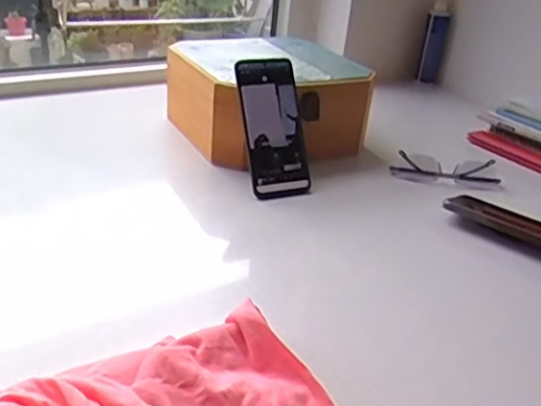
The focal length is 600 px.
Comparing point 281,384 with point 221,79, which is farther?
point 221,79

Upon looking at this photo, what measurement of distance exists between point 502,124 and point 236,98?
469mm

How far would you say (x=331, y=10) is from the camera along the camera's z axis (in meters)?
1.17

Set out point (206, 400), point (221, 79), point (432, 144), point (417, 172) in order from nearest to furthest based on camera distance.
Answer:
point (206, 400), point (221, 79), point (417, 172), point (432, 144)

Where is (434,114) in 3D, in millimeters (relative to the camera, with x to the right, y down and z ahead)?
(274, -148, 1018)

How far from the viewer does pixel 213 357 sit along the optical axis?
0.43 m

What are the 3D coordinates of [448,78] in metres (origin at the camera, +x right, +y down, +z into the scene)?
(0.387, -0.272, 1.324)

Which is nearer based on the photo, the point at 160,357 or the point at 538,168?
the point at 160,357

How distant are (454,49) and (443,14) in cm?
8.2

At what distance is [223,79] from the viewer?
28.88 inches

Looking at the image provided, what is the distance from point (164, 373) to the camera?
0.39 m

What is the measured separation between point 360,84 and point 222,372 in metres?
0.49

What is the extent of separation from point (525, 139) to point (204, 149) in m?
0.49

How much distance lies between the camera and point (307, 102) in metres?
0.79

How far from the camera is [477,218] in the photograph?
0.69 meters

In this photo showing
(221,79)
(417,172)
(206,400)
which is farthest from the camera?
(417,172)

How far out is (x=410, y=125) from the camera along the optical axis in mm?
1066

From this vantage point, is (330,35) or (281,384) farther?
(330,35)

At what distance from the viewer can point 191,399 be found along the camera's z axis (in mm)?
389

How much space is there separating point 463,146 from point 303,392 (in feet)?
2.27

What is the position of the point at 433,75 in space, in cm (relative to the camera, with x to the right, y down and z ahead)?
(33.5, -26.4, 125.1)

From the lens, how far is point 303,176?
0.74 m

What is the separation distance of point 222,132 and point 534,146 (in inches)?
18.69
